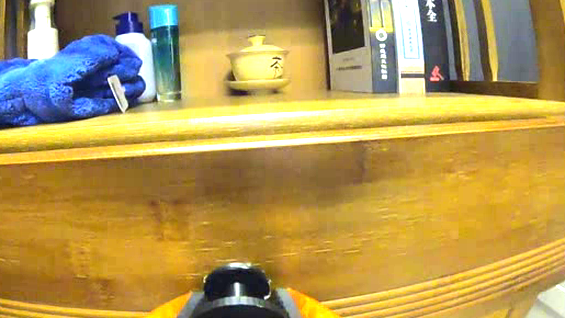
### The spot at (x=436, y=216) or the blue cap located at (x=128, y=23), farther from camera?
The blue cap located at (x=128, y=23) sits farther back.

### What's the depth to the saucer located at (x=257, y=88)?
The camera is 18.7 inches from the saucer located at (x=257, y=88).

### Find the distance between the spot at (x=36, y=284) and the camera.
Its depth is about 5.9 inches.

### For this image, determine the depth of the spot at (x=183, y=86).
Maybe 21.5 inches.

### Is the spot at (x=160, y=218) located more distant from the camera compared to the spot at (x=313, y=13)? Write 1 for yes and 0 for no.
0

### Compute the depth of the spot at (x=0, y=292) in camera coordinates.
The camera is 5.9 inches from the spot at (x=0, y=292).

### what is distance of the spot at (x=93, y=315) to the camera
Roughly 6.2 inches.

